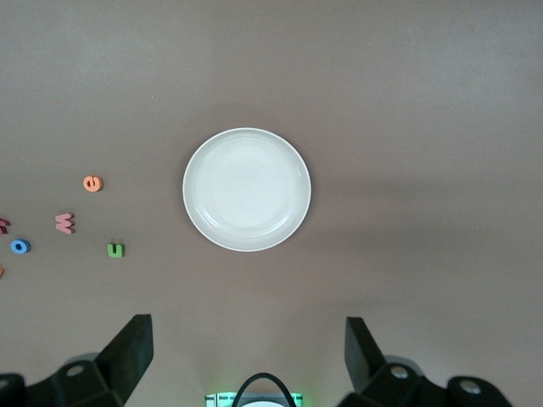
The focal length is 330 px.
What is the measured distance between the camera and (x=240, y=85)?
1.593 ft

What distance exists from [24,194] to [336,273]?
0.534 metres

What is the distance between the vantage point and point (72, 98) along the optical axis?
484mm

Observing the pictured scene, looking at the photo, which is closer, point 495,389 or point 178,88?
point 495,389

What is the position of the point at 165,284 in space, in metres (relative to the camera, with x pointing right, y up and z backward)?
(-0.191, -0.141, -0.580)

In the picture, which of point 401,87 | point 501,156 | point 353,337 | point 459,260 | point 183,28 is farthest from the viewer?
point 459,260

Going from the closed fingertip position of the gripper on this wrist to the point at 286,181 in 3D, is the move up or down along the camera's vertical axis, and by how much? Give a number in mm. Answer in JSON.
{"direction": "up", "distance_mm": 96}

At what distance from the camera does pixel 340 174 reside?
52.9 cm

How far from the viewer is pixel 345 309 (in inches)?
23.80

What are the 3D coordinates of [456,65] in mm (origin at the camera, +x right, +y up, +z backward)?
(273, 208, -486)

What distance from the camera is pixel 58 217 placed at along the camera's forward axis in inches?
20.90

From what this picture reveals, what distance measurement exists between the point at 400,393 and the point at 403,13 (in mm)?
516

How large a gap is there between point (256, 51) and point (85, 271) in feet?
1.525

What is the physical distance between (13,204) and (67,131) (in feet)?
0.515

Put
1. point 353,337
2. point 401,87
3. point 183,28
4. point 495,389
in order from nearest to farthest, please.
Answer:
1. point 495,389
2. point 353,337
3. point 183,28
4. point 401,87

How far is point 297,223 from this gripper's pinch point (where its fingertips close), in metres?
0.371

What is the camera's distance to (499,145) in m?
0.523

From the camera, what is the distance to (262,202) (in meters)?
0.536

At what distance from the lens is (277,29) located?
46.4 centimetres

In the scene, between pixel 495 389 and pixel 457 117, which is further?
pixel 457 117

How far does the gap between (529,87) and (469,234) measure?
24.6 cm

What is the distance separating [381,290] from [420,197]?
7.18 inches

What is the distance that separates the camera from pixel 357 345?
12.4cm

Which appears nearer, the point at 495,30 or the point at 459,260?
the point at 495,30

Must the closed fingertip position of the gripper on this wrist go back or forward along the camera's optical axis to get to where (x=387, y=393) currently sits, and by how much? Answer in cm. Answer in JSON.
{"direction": "back", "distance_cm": 6.9}

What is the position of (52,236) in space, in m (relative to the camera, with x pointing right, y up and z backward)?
(-0.372, -0.053, -0.546)

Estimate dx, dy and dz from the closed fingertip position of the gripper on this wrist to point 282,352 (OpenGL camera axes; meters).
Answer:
(0.029, -0.225, -0.466)
